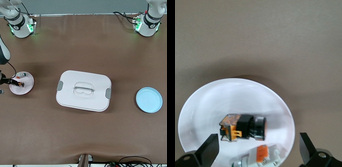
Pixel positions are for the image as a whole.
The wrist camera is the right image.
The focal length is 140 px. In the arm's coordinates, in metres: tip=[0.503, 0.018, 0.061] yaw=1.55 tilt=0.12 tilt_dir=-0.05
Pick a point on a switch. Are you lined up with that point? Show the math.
Switch: at (242, 126)
Going straight down, the gripper lands at: (260, 120)
Error right in the image ≈ -0.025 m
Error up in the image ≈ -0.007 m
Image right, in the arm's axes = (cos(yaw), sin(yaw)) = (cos(1.55), sin(1.55)) = (0.021, 1.000)
Image up, in the arm's axes = (-sin(yaw), cos(yaw)) = (-1.000, 0.021)
Move = error right × image right + error up × image up = -0.025 × (0.021, 1.000) + (-0.007) × (-1.000, 0.021) = (0.006, -0.025) m
Goal = tip + move = (0.503, 0.018) + (0.006, -0.025) = (0.509, -0.007) m
Distance to move = √(0.006² + (-0.025)²) = 0.026 m
Lined up (within 0.02 m)? 0.026 ≥ 0.02, so no
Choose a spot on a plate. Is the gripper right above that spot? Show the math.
Plate: at (200, 109)
Going straight down, the gripper lands at: (260, 120)
Error right in the image ≈ -0.099 m
Error up in the image ≈ 0.007 m
Image right, in the arm's axes = (cos(yaw), sin(yaw)) = (cos(1.55), sin(1.55)) = (0.021, 1.000)
Image up, in the arm's axes = (-sin(yaw), cos(yaw)) = (-1.000, 0.021)
Move = error right × image right + error up × image up = -0.099 × (0.021, 1.000) + 0.007 × (-1.000, 0.021) = (-0.009, -0.099) m
Goal = tip + move = (0.503, 0.018) + (-0.009, -0.099) = (0.494, -0.081) m
Distance to move = √((-0.009)² + (-0.099)²) = 0.099 m
Lined up (within 0.02 m)? 0.099 ≥ 0.02, so no
